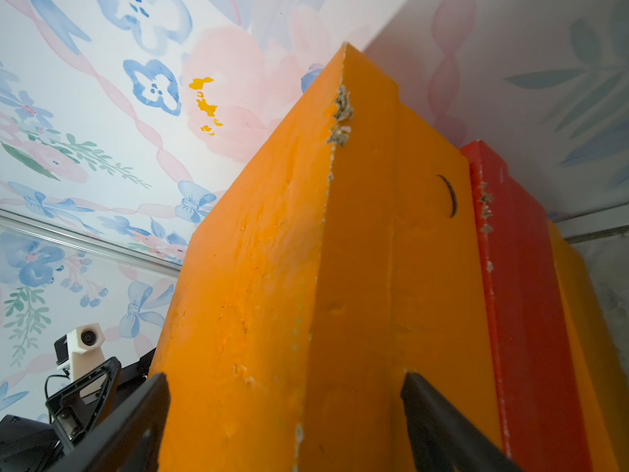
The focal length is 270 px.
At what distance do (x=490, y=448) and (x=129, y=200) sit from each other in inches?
22.92

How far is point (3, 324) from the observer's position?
0.534 meters

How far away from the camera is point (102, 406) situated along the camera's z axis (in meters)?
0.252

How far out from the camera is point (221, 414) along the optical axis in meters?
0.119

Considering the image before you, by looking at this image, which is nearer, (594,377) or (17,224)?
(594,377)

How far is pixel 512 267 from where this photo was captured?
0.175 m

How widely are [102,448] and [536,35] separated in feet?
0.967

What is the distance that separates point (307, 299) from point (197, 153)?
1.039ft

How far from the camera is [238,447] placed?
0.323 feet

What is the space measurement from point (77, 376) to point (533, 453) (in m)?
0.433

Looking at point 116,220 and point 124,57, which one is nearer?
point 124,57

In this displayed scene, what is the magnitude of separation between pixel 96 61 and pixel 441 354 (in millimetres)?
360

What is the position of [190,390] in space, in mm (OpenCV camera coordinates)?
(-81, 93, 167)

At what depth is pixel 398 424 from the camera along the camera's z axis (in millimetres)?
96

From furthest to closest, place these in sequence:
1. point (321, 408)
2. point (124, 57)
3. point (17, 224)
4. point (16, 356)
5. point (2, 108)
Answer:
point (17, 224), point (16, 356), point (2, 108), point (124, 57), point (321, 408)

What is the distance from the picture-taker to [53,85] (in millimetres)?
273

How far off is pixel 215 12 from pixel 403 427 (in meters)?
0.266

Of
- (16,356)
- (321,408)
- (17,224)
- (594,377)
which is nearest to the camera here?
(321,408)

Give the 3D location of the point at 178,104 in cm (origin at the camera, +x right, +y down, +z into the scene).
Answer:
(-14.8, -13.2, 27.7)

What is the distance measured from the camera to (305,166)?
127mm

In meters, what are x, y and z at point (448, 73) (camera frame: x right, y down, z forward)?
(0.104, -0.119, 0.220)

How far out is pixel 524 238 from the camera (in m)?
0.199

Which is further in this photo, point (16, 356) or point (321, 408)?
point (16, 356)
